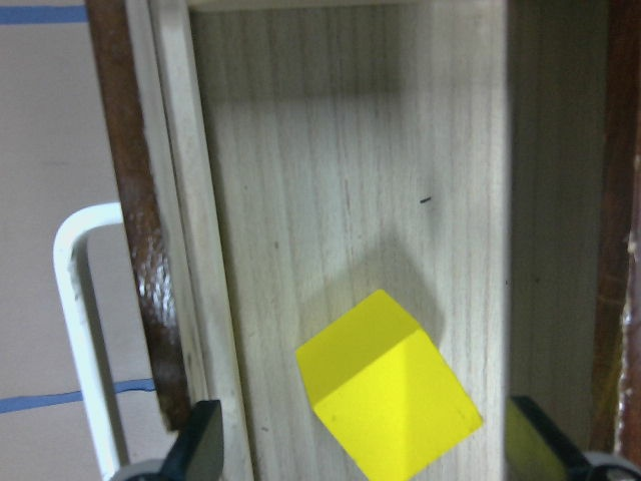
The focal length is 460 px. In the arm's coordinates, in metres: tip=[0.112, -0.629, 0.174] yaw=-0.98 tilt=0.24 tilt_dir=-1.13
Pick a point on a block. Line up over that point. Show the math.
Block: at (382, 386)
Spot straight below the gripper: (354, 400)
Offset right in the picture ≈ 0.011 m
Offset up in the picture ≈ 0.005 m
Picture right, in the arm's axes = (cos(yaw), sin(yaw)) = (cos(-0.98), sin(-0.98)) = (0.557, -0.830)
Picture up, in the arm's axes = (-sin(yaw), cos(yaw)) = (0.830, 0.557)
Move = offset right · picture right + offset up · picture up = 0.011 · (0.557, -0.830) + 0.005 · (0.830, 0.557) = (0.010, -0.006) m
Goal = tip + move = (0.112, -0.629) + (0.010, -0.006) = (0.122, -0.635) m
Distance to move = √(0.010² + (-0.006)²) = 0.012 m
Lined up before moving (within 0.02 m)? 0.012 < 0.02, so yes
